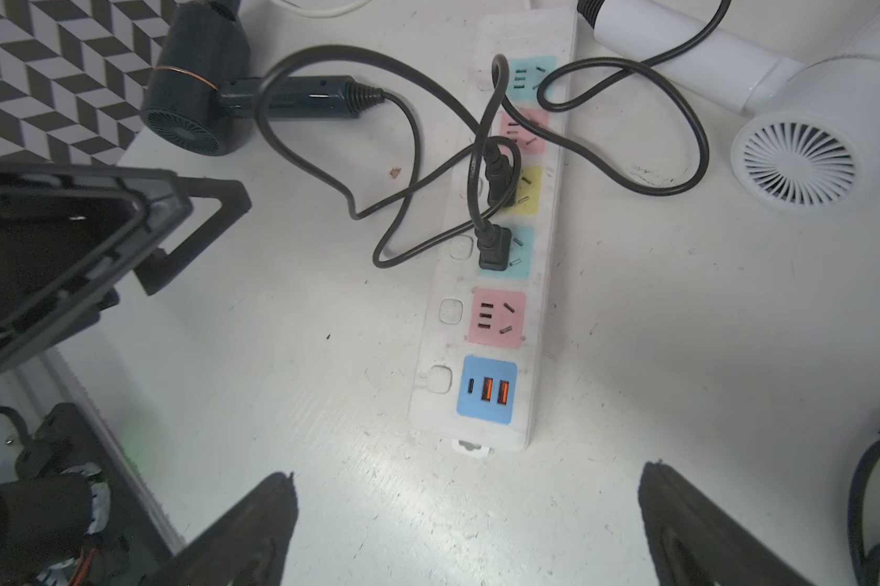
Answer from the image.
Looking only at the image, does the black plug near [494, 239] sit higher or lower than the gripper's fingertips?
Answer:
Higher.
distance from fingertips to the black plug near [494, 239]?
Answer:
15.0 cm.
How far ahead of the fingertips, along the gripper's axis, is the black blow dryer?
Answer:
29.1 cm.
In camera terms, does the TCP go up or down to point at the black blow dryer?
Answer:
Up.
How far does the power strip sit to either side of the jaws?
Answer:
Right: 2.2 cm.
